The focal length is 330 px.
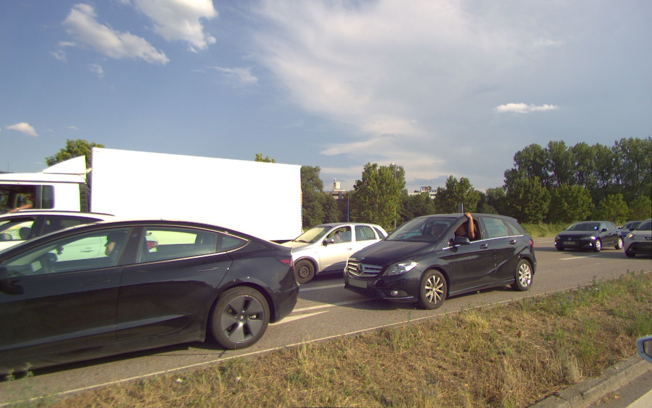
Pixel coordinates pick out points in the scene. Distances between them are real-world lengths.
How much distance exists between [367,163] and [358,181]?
8.40 feet

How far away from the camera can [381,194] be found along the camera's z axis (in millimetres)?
40237

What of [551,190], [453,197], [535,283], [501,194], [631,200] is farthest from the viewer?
[631,200]

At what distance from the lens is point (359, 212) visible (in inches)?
1654

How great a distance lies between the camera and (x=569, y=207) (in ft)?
210

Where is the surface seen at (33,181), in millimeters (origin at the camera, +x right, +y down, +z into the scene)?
(-7327, -603, 8290)

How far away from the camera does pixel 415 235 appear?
7.46m

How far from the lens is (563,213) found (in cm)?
6278

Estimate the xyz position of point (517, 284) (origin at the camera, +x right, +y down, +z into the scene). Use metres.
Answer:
(3.81, 1.51, 6.76)

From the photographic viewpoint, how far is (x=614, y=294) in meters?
5.54

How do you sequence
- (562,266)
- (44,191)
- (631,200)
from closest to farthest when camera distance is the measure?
(44,191)
(562,266)
(631,200)

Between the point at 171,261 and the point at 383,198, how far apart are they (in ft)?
120

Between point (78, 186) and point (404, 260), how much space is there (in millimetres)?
8594

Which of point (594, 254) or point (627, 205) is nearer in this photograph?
point (594, 254)

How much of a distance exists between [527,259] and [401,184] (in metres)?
36.1

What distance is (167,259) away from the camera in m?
4.76

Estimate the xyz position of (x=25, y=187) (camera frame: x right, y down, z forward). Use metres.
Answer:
(-8.85, -0.52, 9.76)

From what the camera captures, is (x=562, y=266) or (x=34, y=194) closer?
(x=34, y=194)

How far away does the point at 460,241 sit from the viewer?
571 cm

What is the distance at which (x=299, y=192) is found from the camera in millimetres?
11842

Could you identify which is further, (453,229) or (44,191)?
(44,191)

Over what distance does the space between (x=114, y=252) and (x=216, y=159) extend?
23.8 feet

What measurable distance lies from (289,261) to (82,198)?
25.0 ft
